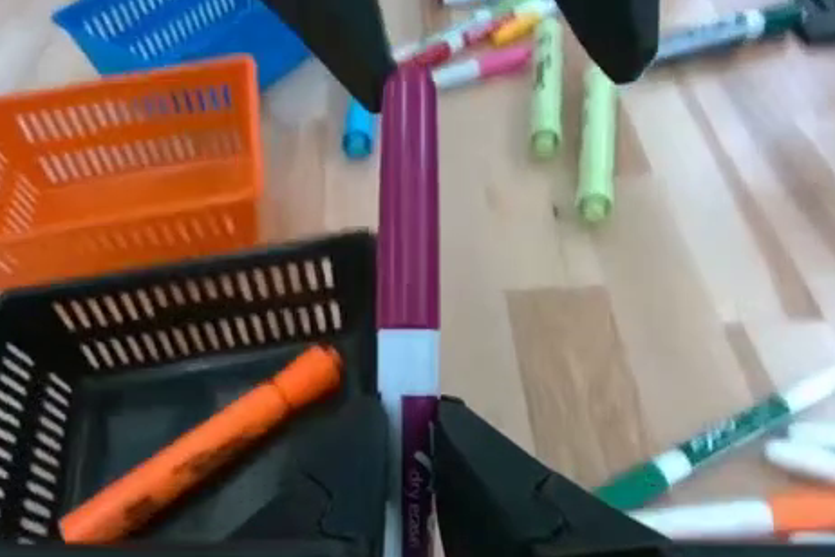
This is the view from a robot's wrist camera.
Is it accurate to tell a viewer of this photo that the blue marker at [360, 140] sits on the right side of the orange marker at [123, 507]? yes
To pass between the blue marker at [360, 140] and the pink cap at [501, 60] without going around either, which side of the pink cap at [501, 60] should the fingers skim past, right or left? left
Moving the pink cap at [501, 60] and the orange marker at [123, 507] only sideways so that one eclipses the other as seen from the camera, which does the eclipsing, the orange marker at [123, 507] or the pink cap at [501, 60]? the orange marker
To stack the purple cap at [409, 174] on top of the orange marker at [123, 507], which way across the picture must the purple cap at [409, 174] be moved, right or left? left
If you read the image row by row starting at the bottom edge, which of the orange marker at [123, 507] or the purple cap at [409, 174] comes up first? the orange marker
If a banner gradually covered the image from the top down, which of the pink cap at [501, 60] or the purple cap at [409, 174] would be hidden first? the pink cap
